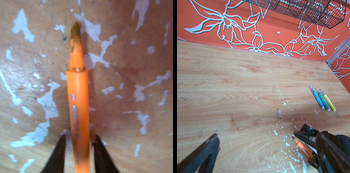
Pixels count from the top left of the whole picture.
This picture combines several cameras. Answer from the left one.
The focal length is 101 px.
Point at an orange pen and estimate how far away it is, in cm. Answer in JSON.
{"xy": [78, 97], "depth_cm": 7.1}
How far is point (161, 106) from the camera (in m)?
0.10
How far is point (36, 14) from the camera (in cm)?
6.3
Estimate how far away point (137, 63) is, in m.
0.08
